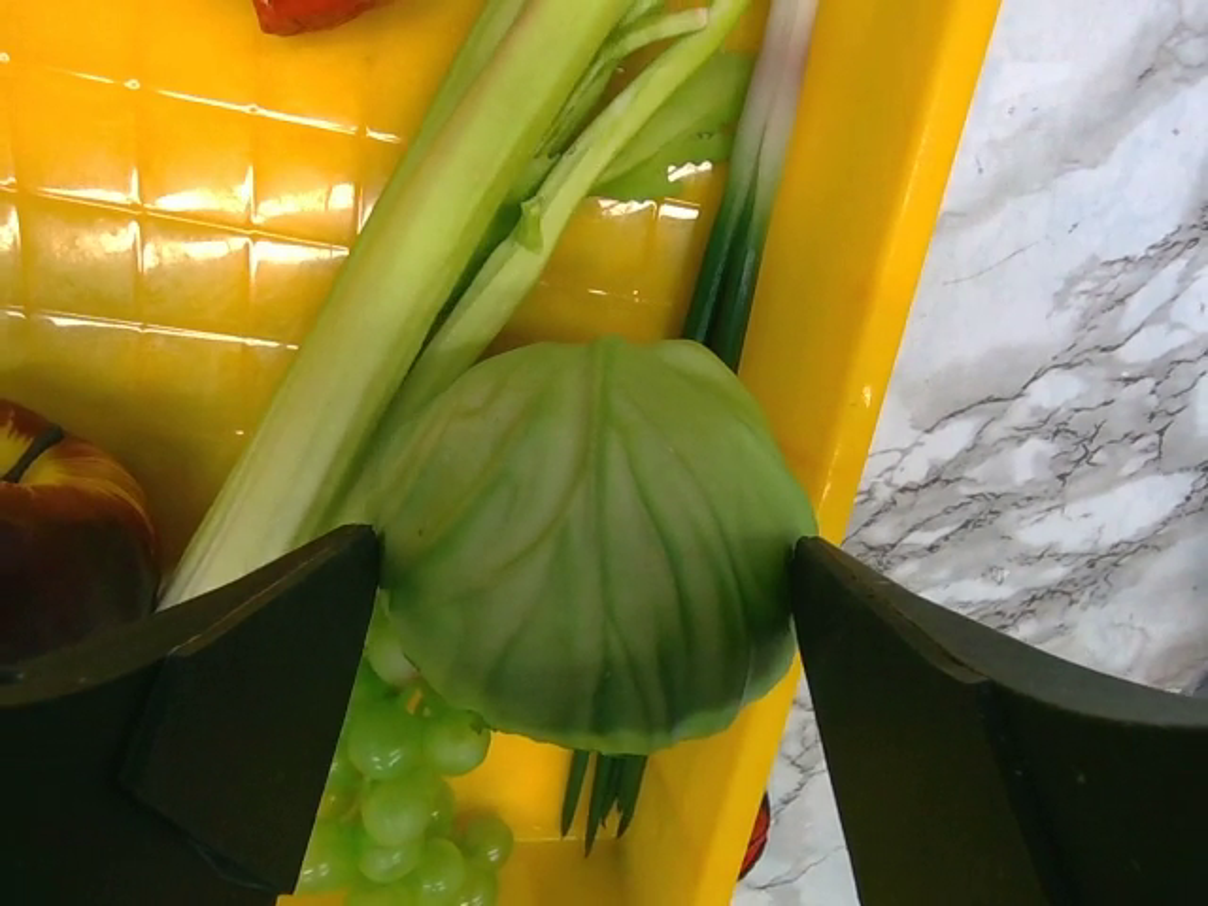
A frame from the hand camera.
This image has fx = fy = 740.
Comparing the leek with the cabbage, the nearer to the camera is the cabbage.
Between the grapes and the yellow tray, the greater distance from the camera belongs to the grapes.
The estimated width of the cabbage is 8 cm.
